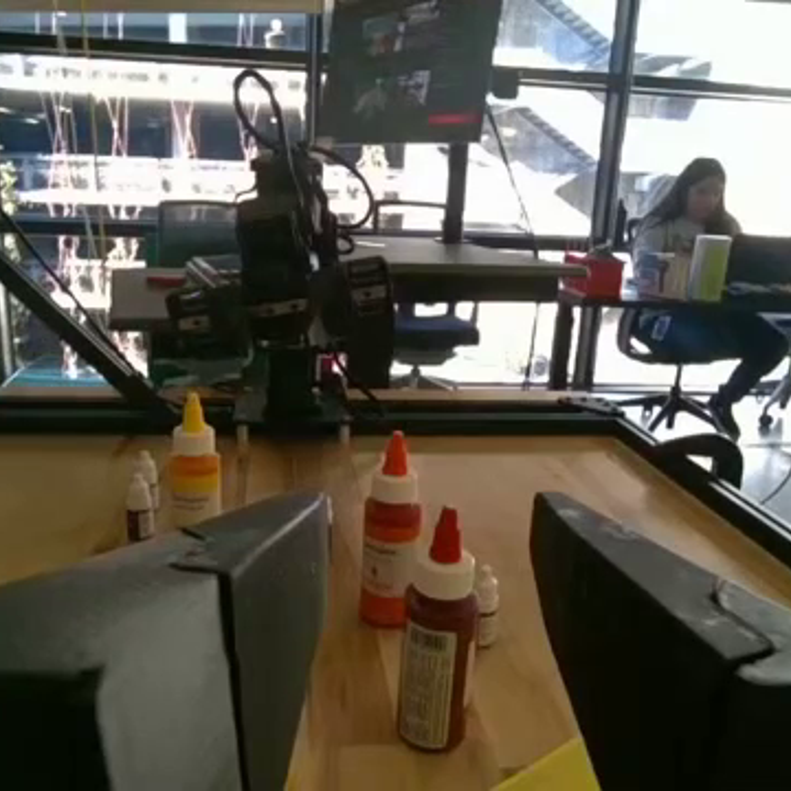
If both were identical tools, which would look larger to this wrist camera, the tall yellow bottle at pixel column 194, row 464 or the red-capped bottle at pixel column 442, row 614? The red-capped bottle.
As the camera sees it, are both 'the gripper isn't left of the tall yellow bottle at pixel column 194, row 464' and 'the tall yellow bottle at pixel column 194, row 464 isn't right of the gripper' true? Yes.
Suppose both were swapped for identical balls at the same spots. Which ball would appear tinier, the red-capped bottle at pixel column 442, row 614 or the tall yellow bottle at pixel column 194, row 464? The tall yellow bottle.
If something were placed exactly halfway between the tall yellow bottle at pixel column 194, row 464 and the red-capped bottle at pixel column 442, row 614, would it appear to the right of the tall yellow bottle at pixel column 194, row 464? Yes.
